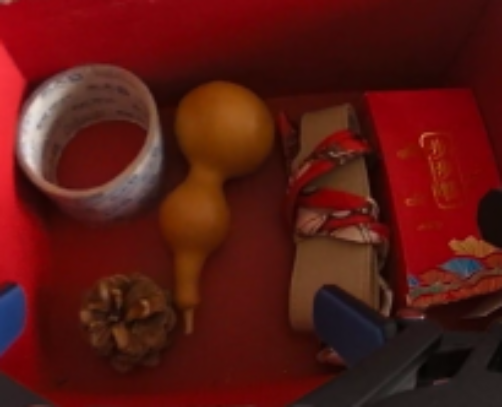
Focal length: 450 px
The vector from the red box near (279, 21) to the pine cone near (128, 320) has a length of 0.170 m.
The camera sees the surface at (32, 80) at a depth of 0.230 m.
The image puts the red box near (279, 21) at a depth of 0.218 m.
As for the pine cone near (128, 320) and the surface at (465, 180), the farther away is the surface at (465, 180).
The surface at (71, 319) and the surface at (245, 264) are 0.106 m apart.
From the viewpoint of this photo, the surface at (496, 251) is 0.226 m away.
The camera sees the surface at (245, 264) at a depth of 0.252 m.
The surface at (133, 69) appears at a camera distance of 0.239 m.
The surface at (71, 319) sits 0.237 m from the camera.
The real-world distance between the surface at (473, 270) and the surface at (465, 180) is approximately 0.052 m.
